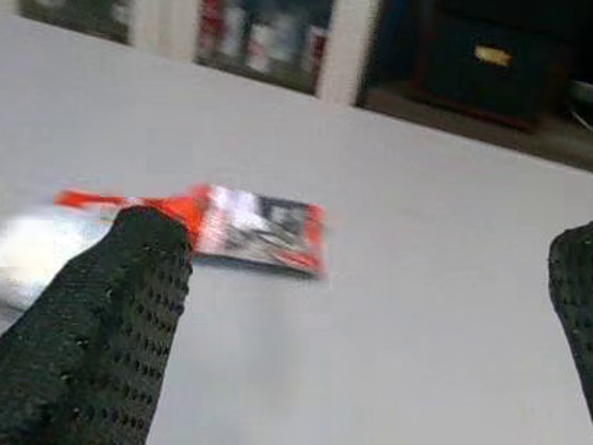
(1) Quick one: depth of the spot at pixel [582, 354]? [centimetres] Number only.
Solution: 9.2
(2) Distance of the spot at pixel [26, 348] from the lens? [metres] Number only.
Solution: 0.065
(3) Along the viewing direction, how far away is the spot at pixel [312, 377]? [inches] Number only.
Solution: 9.8
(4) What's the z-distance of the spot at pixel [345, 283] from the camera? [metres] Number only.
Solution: 0.314
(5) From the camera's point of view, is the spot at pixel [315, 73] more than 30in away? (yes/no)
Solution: Yes.
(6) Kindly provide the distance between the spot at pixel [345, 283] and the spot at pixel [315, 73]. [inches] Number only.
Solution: 30.5
